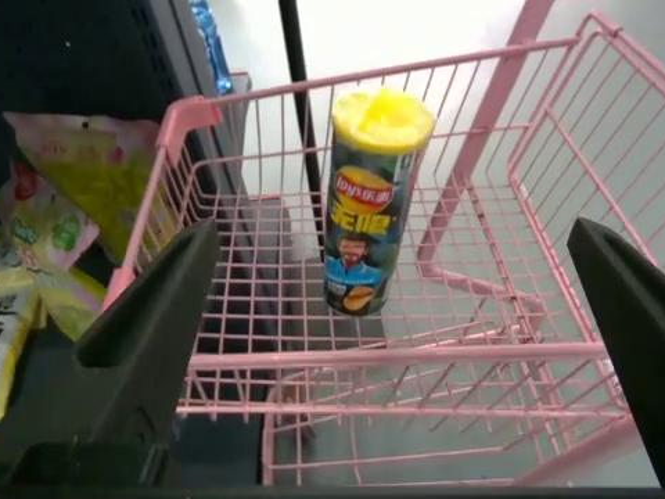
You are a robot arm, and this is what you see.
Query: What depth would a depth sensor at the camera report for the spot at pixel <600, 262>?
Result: 10.3 cm
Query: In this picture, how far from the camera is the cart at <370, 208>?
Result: 31.6 cm
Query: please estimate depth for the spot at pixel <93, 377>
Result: 7.6 cm
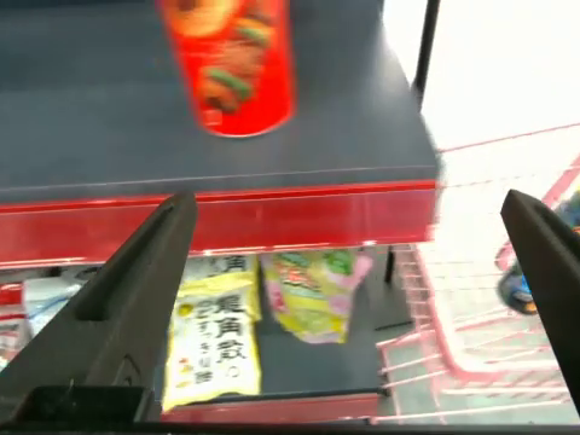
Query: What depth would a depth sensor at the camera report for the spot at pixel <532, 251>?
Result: 10.2 cm
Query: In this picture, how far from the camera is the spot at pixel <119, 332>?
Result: 7.8 cm
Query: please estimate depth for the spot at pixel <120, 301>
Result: 8.4 cm
